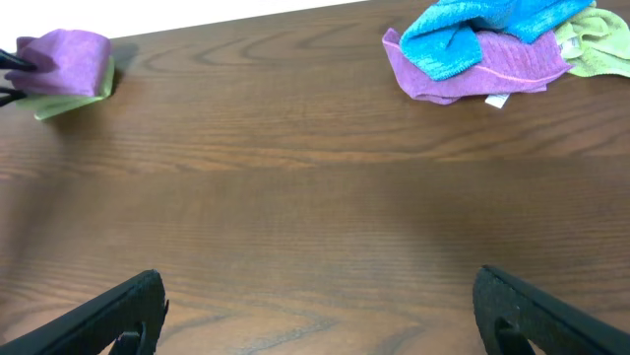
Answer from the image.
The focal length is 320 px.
### How far away does the cloth at column 440, row 45 sit from the point where this was shot?
14.8 inches.

### Checking alignment with the cloth at column 440, row 45: does the arm go left or right?
Right.

### Camera frame question: should the TCP go up or down to point at the cloth at column 440, row 45?
Up.

